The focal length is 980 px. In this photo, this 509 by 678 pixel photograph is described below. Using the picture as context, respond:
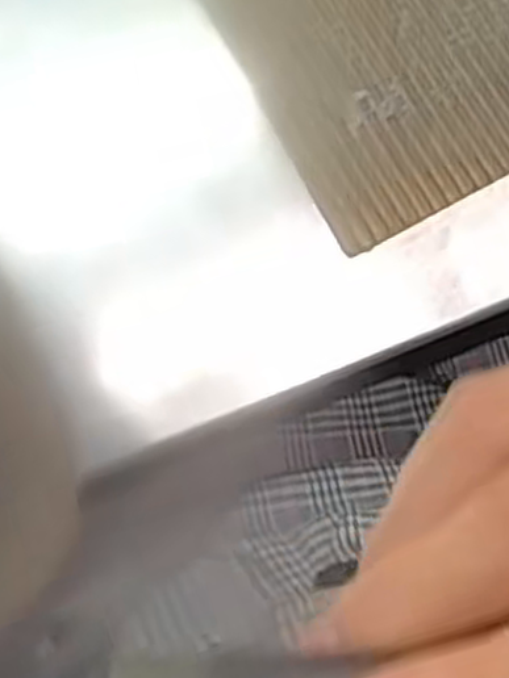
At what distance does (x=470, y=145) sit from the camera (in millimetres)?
457

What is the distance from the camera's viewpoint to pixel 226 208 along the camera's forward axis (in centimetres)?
45.8

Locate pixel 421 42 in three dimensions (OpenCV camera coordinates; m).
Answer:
(0.081, -0.143, 0.462)

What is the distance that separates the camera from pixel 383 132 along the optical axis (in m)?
0.455

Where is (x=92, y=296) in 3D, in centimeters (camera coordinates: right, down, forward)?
(-7.3, -2.0, 44.6)

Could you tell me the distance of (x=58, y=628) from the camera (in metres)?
0.167

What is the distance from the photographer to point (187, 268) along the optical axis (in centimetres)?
45.4

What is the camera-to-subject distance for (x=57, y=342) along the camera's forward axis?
0.436 m

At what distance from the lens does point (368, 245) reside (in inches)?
17.74

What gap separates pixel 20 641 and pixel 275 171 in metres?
0.322

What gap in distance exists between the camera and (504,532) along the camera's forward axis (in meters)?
0.150

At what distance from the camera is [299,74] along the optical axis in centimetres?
45.7

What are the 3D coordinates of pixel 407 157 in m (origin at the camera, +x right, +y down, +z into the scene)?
(0.071, -0.085, 0.455)
